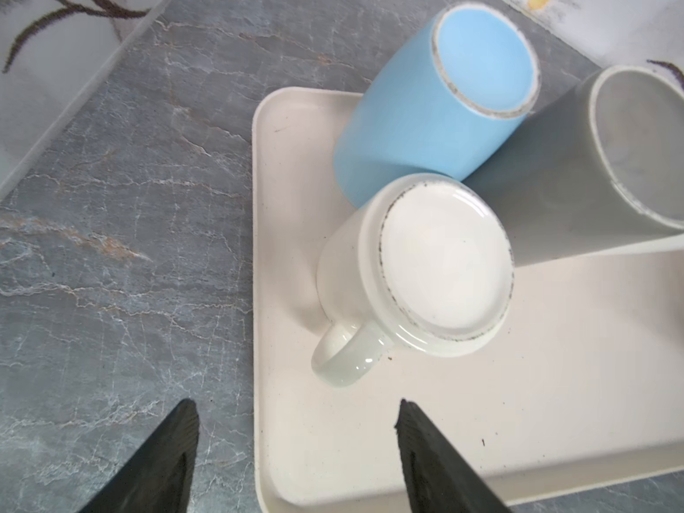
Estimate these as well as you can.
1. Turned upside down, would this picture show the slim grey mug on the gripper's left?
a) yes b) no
a
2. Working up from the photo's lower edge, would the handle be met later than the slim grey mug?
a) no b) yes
a
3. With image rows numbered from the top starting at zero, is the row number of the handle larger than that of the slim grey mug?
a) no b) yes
b
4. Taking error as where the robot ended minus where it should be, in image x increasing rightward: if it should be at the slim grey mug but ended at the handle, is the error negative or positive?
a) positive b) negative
b
